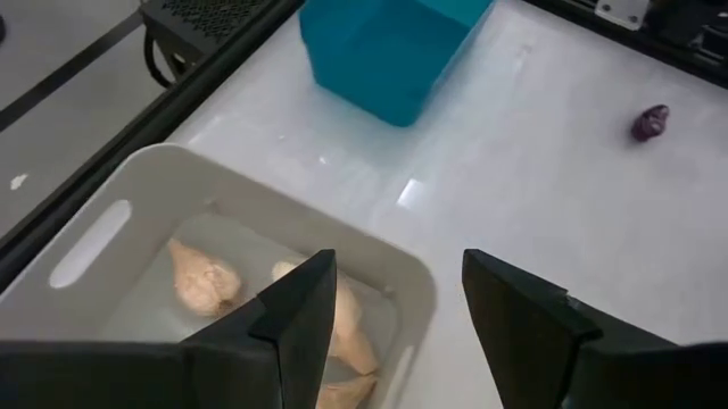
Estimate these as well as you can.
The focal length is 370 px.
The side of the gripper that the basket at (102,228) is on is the left.
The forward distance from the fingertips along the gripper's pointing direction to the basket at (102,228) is 9 centimeters.
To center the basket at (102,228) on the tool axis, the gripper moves 16 centimeters left and 3 centimeters down.
